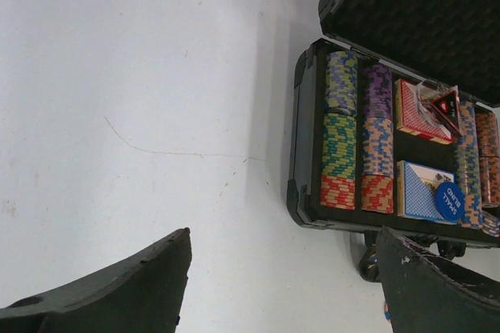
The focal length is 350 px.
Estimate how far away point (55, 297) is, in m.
0.076
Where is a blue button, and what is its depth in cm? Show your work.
Pixel: (449, 200)
Edge pixels: (449, 182), (449, 220)
Size in the image = 220 - 182 = 38 px
Actual size ≈ 4.7 cm
Distance = focal length * actual size / size in the image = 350 * 4.7 / 38 = 43.3 cm
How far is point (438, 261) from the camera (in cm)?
10.1
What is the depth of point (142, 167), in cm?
32.0
